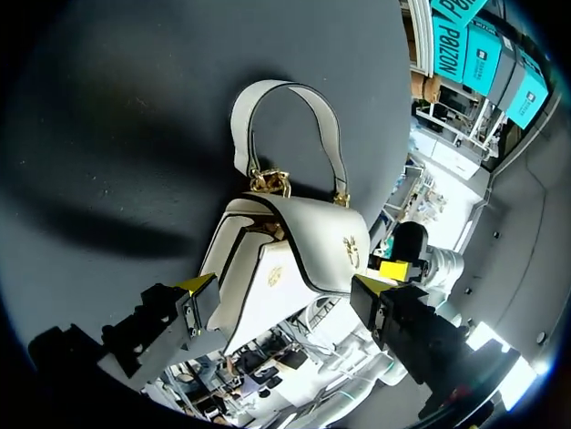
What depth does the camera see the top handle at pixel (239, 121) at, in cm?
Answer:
9.1 centimetres
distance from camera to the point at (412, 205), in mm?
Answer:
4501 millimetres
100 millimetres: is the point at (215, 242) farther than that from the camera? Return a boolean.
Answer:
True
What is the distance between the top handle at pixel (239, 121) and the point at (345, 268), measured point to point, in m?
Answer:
0.124 metres
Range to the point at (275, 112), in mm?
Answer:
117 millimetres
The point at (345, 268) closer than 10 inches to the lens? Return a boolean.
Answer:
True
